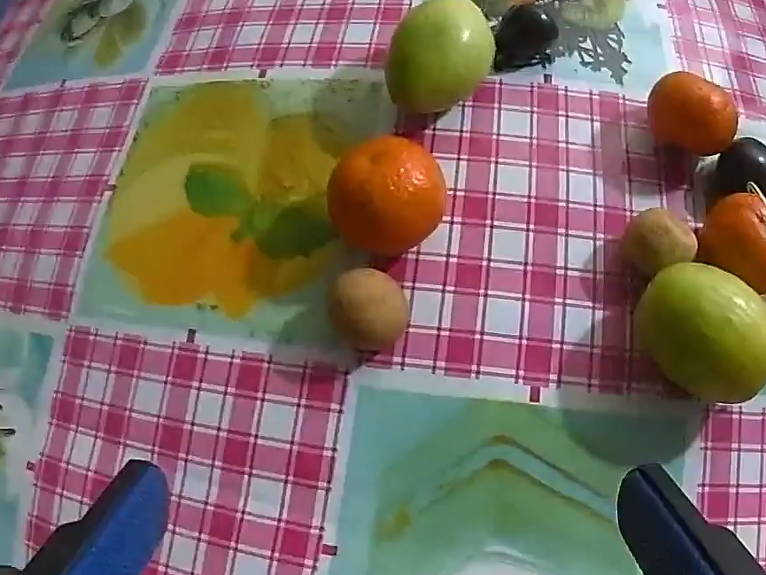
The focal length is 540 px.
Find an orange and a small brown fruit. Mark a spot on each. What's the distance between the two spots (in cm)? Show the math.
Orange: at (387, 187), depth: about 16.5 cm
Small brown fruit: at (367, 302), depth: about 16.6 cm
Gap across the image: about 3.6 cm
Depth gap = 16.6 - 16.5 = 0.1 cm
Total distance = sqrt(gap across the image^2 + depth gap^2) = sqrt(3.6^2 + 0.1^2) = 3.6 cm
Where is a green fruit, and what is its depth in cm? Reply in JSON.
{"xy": [712, 335], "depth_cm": 14.0}
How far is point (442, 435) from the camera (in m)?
0.173
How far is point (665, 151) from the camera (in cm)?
19.4
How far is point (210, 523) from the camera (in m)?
0.170
